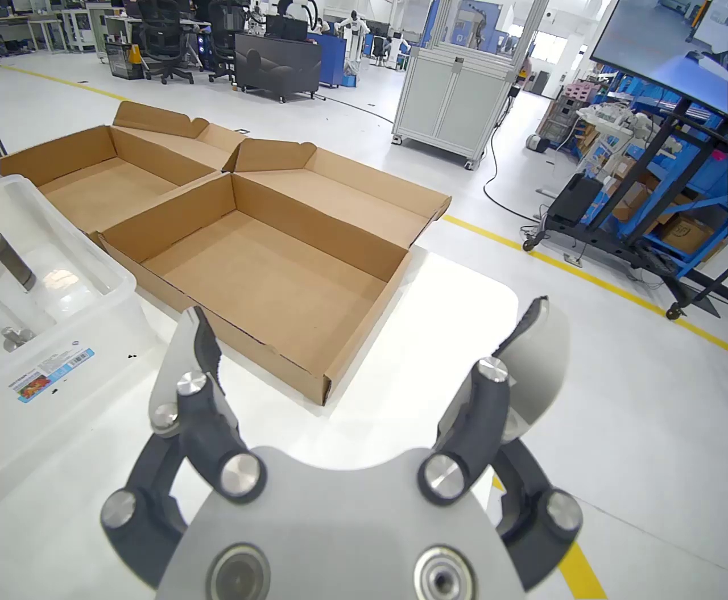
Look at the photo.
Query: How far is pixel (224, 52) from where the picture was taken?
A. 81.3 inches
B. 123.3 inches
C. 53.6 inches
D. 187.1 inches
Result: B
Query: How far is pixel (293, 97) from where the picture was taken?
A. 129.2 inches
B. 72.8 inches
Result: A
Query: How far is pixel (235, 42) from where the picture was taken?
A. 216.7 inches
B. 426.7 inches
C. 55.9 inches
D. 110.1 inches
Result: D
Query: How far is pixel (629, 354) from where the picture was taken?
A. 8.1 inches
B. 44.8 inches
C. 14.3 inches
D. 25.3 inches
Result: B
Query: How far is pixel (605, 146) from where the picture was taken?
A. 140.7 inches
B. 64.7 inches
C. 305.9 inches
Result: B
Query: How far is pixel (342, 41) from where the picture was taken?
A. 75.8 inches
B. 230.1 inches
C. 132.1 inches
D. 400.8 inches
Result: C
